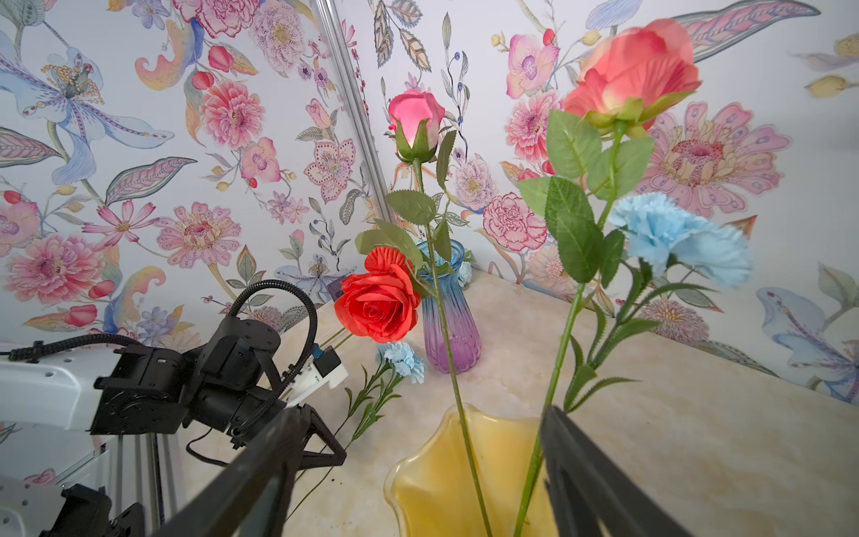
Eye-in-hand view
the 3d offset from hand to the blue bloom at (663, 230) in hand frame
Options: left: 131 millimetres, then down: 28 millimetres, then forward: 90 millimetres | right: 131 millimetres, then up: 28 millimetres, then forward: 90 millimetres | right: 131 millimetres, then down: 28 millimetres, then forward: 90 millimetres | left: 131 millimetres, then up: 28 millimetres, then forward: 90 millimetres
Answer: right: 131 millimetres, then up: 28 millimetres, then forward: 90 millimetres
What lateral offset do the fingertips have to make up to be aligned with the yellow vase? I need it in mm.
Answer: Right: 8 millimetres
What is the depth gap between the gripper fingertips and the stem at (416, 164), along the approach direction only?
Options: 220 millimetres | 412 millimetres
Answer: 220 millimetres
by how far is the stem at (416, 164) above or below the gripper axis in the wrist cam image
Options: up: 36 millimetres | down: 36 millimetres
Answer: up: 36 millimetres
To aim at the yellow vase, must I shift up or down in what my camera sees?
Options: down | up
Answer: down
